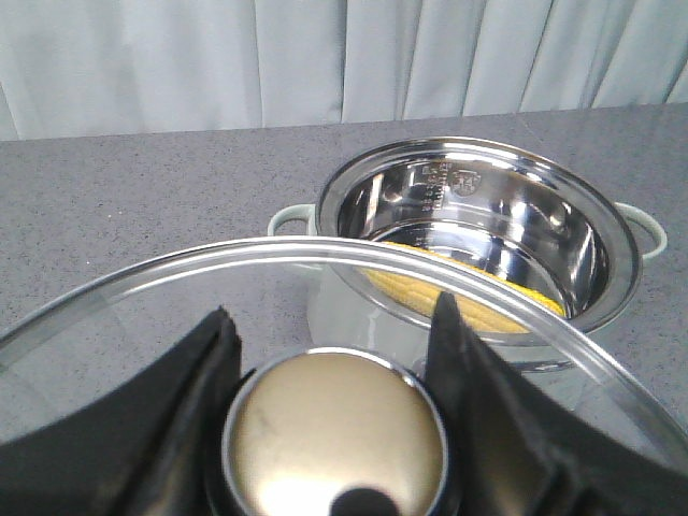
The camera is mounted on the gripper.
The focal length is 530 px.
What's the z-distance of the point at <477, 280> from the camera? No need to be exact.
It's about 19 cm away.

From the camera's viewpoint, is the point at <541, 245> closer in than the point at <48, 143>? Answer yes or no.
yes

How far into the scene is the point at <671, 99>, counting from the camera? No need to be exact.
The camera is 88 cm from the point at <671, 99>.

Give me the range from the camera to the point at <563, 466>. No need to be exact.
The camera is 7 cm from the point at <563, 466>.

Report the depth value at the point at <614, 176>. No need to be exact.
Its depth is about 70 cm.

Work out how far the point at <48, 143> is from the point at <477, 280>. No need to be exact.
The distance is about 68 cm.

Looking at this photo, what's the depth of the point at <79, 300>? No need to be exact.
Somewhere near 17 cm.

